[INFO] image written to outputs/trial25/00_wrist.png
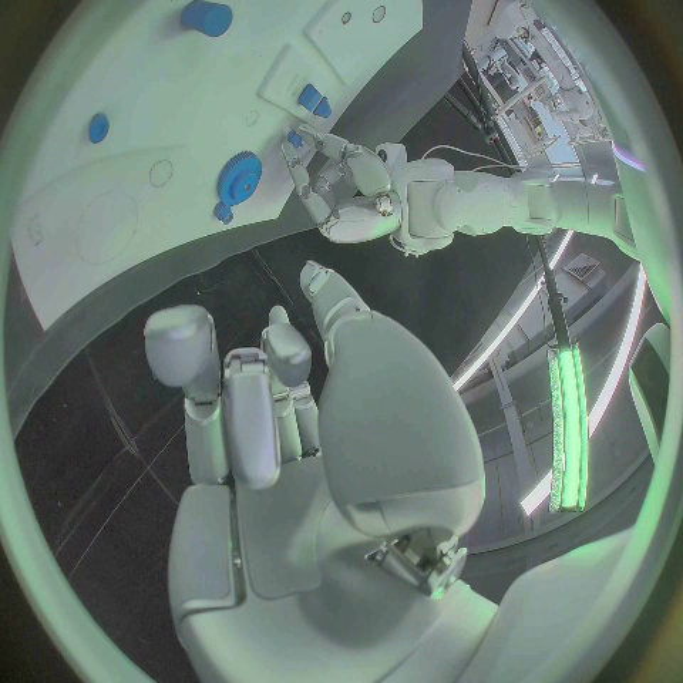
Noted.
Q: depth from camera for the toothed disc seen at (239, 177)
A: 178 mm.
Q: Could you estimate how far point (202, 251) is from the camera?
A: 242 mm.
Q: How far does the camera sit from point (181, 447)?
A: 488 mm.
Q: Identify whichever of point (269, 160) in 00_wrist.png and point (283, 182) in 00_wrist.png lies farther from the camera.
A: Point (283, 182) in 00_wrist.png.
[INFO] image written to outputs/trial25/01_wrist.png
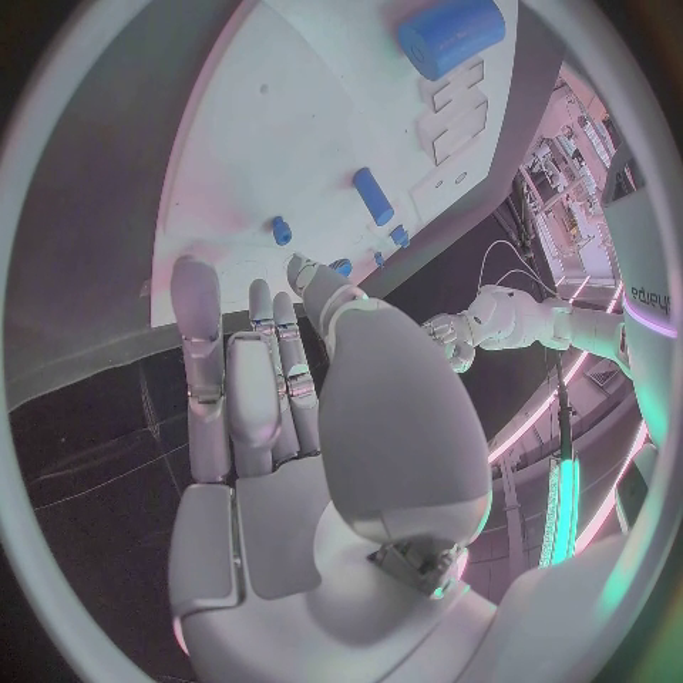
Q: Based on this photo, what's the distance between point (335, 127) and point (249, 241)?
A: 100 mm.
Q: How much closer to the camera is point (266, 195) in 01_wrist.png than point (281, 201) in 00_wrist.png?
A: 207 mm.
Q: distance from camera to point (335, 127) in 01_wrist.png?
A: 97 mm.
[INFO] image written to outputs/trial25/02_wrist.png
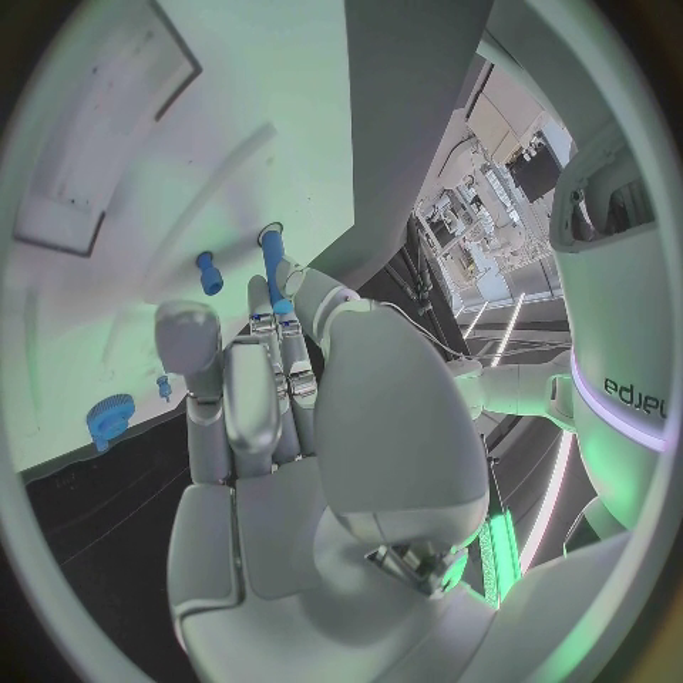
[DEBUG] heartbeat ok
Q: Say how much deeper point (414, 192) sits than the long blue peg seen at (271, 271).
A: 143 mm.
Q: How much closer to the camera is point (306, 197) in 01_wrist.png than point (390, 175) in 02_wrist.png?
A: 43 mm.
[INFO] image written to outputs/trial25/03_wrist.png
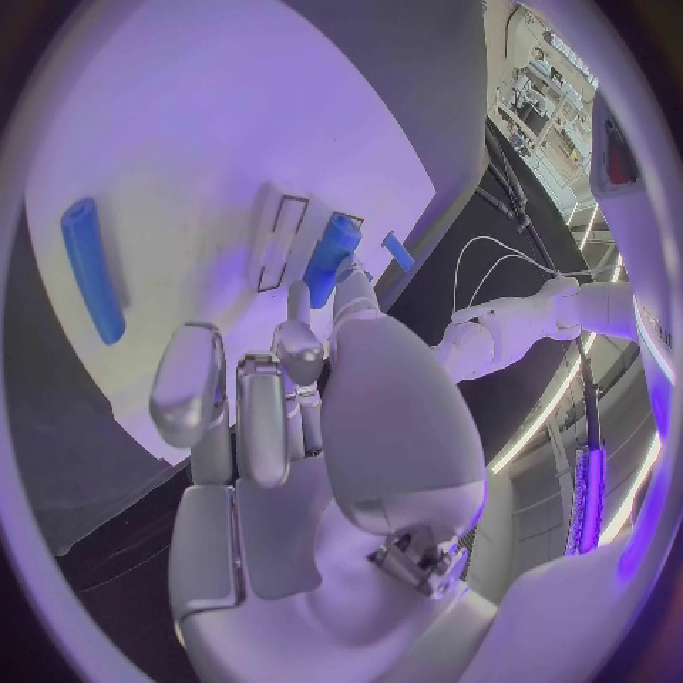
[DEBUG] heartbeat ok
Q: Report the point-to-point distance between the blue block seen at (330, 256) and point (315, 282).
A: 20 mm.
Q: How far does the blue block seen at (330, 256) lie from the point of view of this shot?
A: 121 mm.
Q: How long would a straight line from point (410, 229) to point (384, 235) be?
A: 93 mm.
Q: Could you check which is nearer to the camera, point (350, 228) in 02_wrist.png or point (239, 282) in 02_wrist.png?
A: Point (239, 282) in 02_wrist.png.
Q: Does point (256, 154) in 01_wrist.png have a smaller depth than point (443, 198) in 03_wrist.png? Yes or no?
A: Yes.
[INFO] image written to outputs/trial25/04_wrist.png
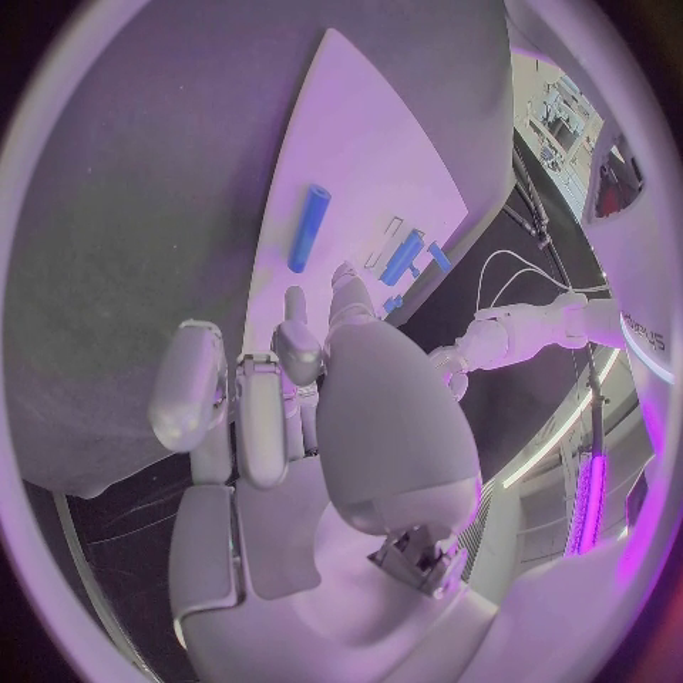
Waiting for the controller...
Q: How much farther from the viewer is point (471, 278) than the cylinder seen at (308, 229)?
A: 557 mm.
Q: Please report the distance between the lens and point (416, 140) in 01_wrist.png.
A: 132 mm.
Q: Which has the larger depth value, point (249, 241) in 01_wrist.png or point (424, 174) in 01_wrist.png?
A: Point (424, 174) in 01_wrist.png.
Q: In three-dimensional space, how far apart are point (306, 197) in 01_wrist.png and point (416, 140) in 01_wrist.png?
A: 113 mm.
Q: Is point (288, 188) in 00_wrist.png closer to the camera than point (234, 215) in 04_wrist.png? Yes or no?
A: No.
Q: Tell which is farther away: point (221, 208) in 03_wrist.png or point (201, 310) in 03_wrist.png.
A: Point (201, 310) in 03_wrist.png.
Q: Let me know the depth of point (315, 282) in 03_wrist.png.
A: 134 mm.
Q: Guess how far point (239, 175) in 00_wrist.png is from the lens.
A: 177 mm.
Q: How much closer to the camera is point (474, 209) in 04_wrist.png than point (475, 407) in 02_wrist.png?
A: 56 mm.
